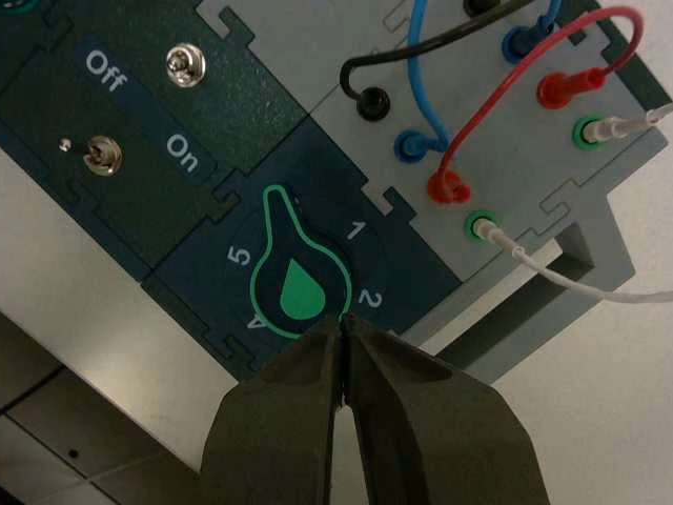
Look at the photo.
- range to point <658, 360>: 299 millimeters
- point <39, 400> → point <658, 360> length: 516 millimeters
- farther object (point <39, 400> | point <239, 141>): point <39, 400>
